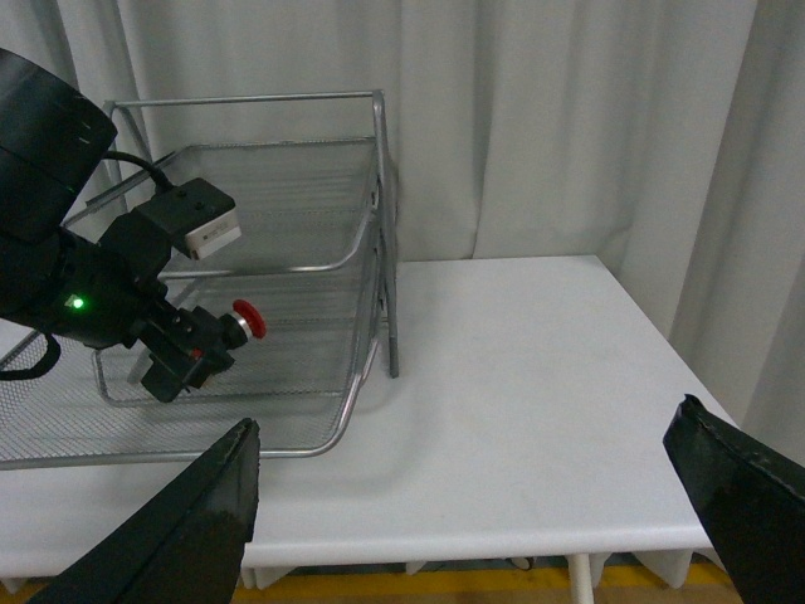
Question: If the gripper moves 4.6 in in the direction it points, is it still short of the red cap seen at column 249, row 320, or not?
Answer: yes

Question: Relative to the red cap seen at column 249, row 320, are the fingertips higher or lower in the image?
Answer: lower

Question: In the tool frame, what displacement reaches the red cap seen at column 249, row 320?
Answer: 5 in left / 5 in down / 10 in forward

